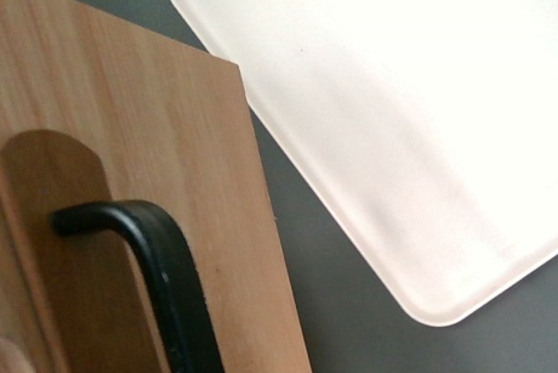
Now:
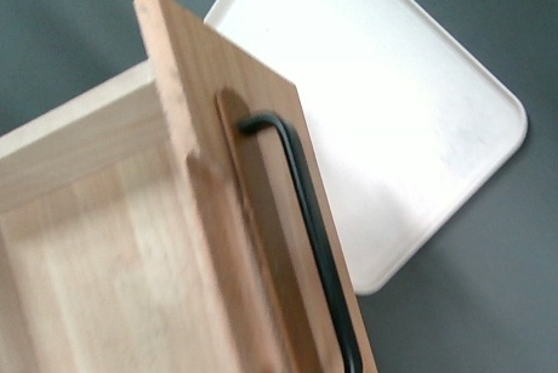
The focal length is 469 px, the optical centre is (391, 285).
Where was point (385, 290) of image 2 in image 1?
[467, 326]
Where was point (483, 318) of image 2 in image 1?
out of view
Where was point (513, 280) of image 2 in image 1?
out of view
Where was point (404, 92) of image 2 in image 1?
[535, 32]
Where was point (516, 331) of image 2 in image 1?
out of view
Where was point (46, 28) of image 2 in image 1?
out of view
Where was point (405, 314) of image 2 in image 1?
[490, 360]
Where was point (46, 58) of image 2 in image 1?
out of view
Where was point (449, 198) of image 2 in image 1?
out of view
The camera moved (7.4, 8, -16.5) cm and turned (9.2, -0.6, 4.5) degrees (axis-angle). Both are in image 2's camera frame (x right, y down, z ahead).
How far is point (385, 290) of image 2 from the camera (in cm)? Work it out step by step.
Same point in image 1: (467, 326)
Lens distortion: small
Corrected for the turn = (467, 326) rotated by (-9.2, 0.6, -4.5) degrees = (480, 397)
Disparity in y = 397 - 290 = 107 px
Pixels from centre = 397 - 285 = 112 px
Depth = (focal length * move down - pixels from centre * move ahead) / disparity = (469 * 8 - 112 * (-16.5)) / 107 = (3752 - (-1848)) / 107 = 5600 / 107 = 52.3 cm
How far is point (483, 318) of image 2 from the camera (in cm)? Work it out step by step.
Same point in image 1: out of view, so can't triangulate
Depth by eye: about 50.0 cm
